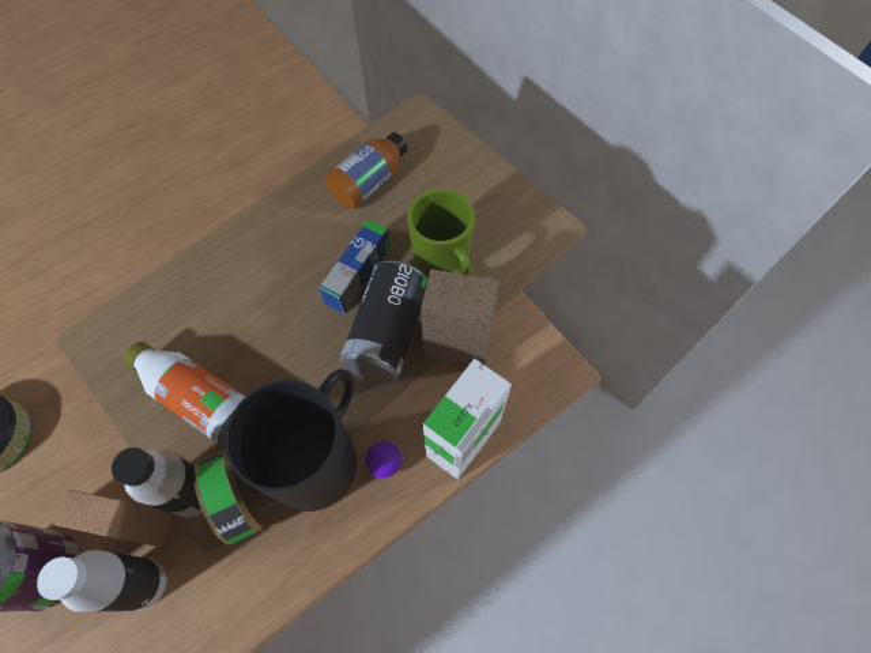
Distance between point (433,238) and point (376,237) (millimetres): 78 millimeters
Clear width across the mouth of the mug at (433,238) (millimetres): 64 millimeters
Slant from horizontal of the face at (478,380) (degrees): 0 deg
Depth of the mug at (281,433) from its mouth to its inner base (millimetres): 126 millimeters
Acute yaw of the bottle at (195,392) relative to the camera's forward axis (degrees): 56 deg
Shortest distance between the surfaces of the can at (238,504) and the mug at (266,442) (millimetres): 12 millimeters
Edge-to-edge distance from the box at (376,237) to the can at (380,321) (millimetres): 13 millimeters
